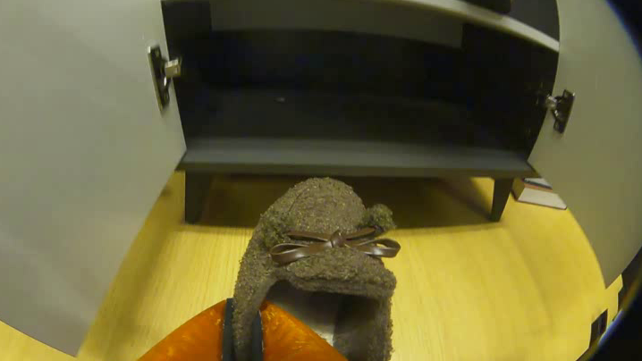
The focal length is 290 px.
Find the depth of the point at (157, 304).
Around 21.6 cm
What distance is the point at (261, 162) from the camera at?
Around 24.8 cm
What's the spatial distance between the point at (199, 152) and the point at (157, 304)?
Around 17.6 cm
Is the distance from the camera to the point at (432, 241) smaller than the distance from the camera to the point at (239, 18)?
Yep
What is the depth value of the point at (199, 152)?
Around 25.3 cm
